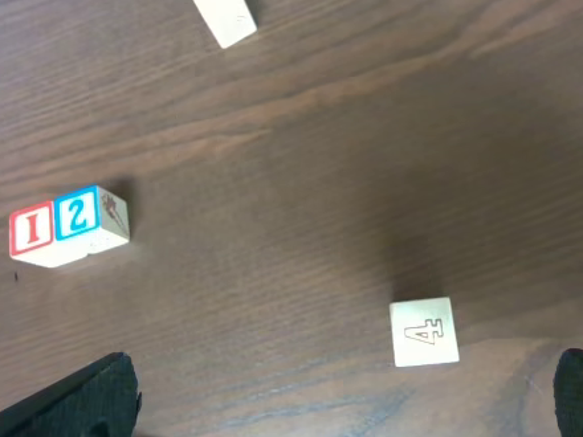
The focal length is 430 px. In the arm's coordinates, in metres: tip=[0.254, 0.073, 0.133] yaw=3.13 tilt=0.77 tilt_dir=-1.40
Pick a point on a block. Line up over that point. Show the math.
Block: at (420, 317)
Where the gripper would land: (388, 380)
Gap right in the image: about 0.019 m
Gap up in the image: about 0.029 m
Image right, in the arm's axes = (cos(yaw), sin(yaw)) = (cos(3.13), sin(3.13)) = (-1.000, 0.012)
Image up, in the arm's axes = (-sin(yaw), cos(yaw)) = (-0.012, -1.000)
Move = gap right * image right + gap up * image up = 0.019 * (-1.000, 0.012) + 0.029 * (-0.012, -1.000) = (-0.019, -0.029) m
New position = tip + move = (0.254, 0.073) + (-0.019, -0.029) = (0.235, 0.044) m
Distance to move = sqrt((-0.019)^2 + (-0.029)^2) = 0.035 m
Lined up before the move (within 0.02 m)? 0.035 >= 0.02, so no
